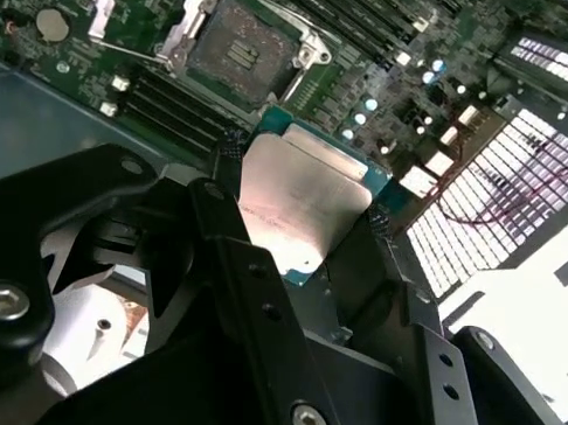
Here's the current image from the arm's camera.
> Does the surface at x=541, y=50 lie beyond 620 millimeters of the camera? Answer yes or no.
no
> Depth estimate for the surface at x=393, y=220, please. (Unit: mm) Tell me briefly.
The distance from the camera to the surface at x=393, y=220 is 361 millimeters.
> What depth does the camera see the surface at x=532, y=306 at (mm)? Tell me briefly.
The surface at x=532, y=306 sits 461 millimeters from the camera.
